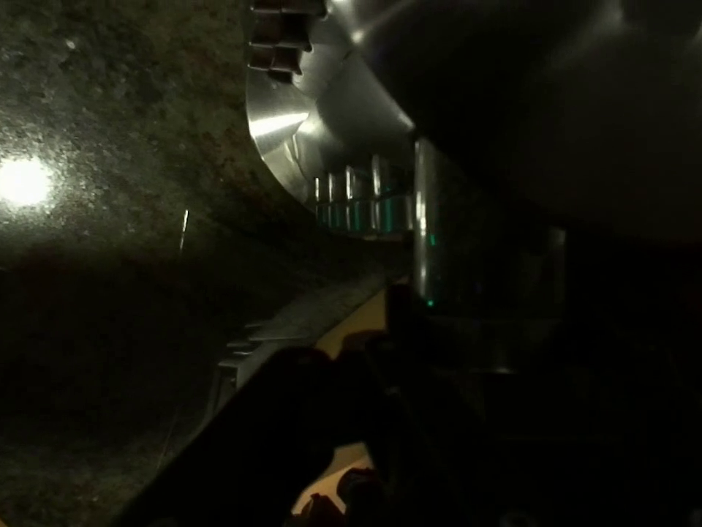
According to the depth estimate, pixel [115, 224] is 412 mm from the camera.
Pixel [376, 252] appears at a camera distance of 448 mm.
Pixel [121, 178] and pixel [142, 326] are 113 mm apart.
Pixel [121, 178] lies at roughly 409 mm from the camera.
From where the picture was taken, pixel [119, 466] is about 431 mm away.
